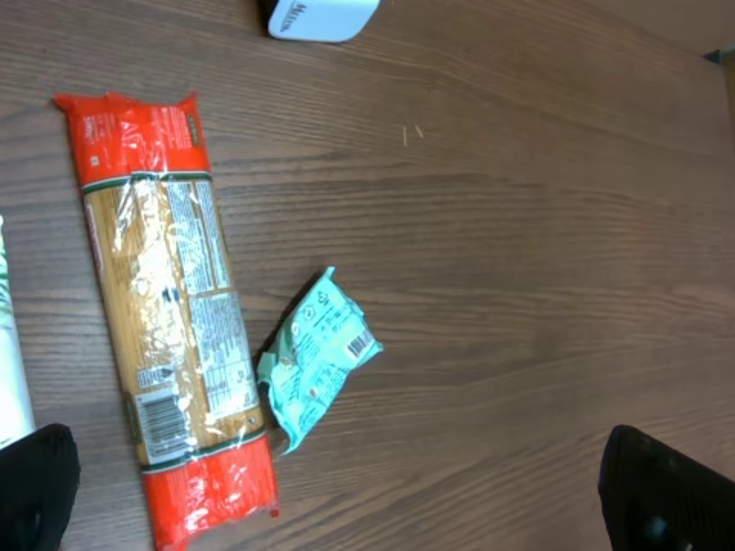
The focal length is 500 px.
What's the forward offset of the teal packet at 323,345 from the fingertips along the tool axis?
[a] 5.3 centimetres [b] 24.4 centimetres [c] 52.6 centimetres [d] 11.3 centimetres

b

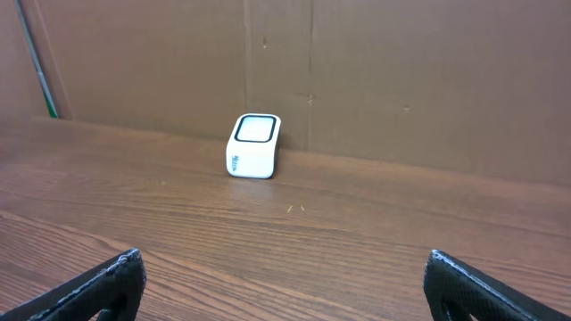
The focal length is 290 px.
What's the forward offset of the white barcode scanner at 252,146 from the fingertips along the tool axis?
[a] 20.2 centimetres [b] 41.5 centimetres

b

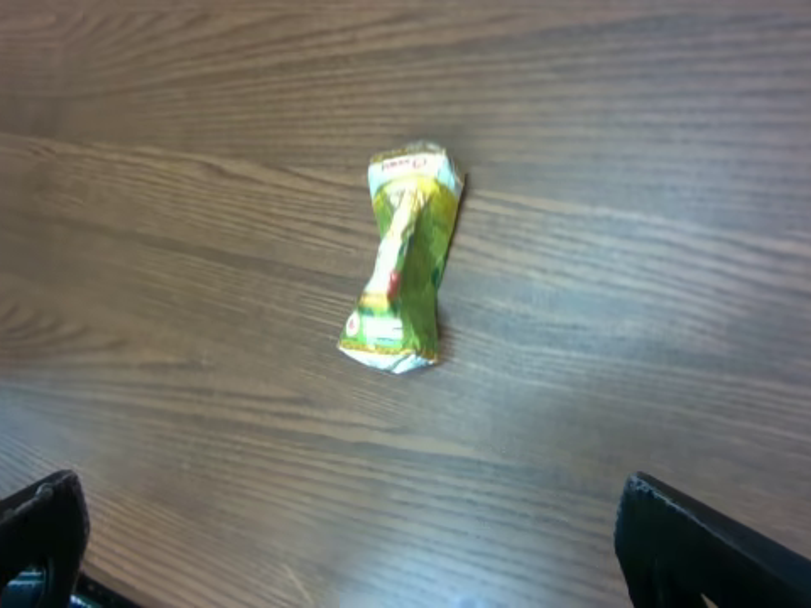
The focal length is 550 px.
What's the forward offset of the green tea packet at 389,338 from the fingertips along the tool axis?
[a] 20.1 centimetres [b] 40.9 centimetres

a

